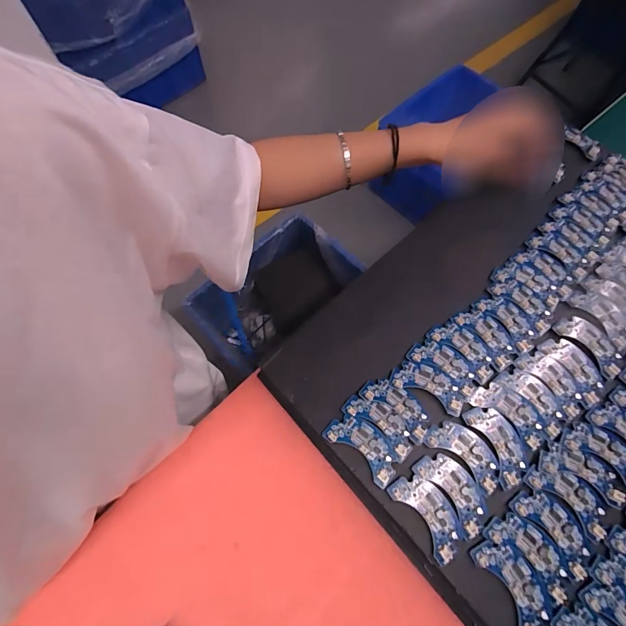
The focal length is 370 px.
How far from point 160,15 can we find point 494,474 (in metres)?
1.71

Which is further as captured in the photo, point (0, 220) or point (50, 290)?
point (50, 290)

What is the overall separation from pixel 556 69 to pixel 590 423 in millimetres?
1753

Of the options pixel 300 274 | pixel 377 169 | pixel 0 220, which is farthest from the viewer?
pixel 300 274

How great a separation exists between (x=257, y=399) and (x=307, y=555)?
15.0cm

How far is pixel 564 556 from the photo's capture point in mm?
279

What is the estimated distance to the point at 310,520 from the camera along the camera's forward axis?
1.148ft

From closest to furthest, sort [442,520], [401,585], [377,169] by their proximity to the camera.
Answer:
1. [442,520]
2. [401,585]
3. [377,169]

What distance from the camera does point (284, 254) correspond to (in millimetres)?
1067

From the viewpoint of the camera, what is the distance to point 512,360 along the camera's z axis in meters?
0.34

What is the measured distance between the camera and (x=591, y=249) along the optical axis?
0.39 meters

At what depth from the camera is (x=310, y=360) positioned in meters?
0.35

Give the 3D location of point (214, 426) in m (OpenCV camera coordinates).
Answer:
(-0.101, 0.116, 0.376)

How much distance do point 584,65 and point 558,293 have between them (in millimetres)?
1608

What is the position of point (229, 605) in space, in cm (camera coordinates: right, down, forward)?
(-7.2, 25.1, 31.8)

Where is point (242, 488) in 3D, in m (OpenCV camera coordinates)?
(-0.068, 0.170, 0.359)

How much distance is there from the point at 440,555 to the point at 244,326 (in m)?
0.89

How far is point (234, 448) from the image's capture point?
368 millimetres

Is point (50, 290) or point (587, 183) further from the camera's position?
point (587, 183)

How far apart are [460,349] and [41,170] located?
329mm

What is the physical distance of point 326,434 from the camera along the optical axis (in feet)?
1.04

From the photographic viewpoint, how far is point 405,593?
0.32m

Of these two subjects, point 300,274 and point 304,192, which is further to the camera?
point 300,274
